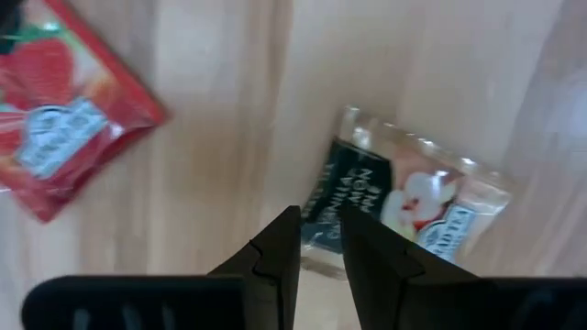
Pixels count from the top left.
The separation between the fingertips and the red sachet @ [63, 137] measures 4 inches.
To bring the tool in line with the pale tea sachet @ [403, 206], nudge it right.
